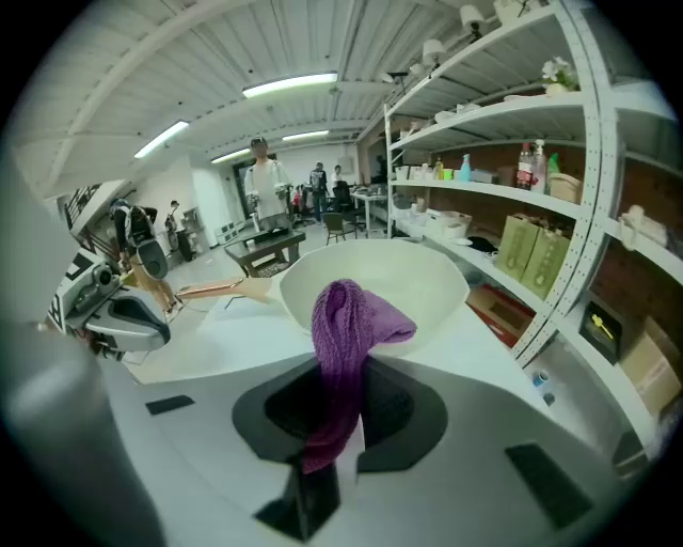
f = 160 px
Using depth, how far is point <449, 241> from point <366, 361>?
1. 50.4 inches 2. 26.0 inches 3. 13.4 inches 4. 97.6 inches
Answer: 1
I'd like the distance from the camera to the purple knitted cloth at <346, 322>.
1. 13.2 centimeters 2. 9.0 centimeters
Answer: 2
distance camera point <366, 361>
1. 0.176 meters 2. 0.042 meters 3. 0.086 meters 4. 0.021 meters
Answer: 3
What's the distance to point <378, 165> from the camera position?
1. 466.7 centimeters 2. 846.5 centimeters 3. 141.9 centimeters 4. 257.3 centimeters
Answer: 4
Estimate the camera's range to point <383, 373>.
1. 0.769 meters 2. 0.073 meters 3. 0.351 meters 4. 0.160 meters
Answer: 2
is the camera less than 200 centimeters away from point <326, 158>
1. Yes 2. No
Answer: 2
